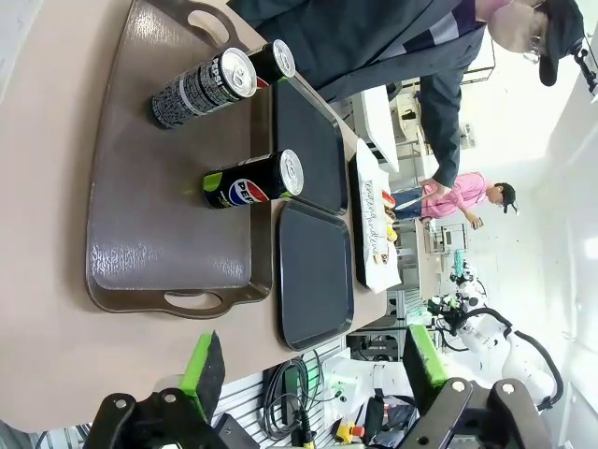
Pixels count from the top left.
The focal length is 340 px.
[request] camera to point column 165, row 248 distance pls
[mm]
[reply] 342 millimeters
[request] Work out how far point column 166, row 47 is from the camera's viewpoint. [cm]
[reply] 34.5 centimeters
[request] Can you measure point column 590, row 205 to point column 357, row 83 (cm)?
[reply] 349.9 centimeters
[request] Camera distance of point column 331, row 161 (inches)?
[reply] 31.6 inches
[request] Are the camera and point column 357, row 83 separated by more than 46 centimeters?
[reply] Yes
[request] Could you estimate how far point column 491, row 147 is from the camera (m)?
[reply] 3.836 meters
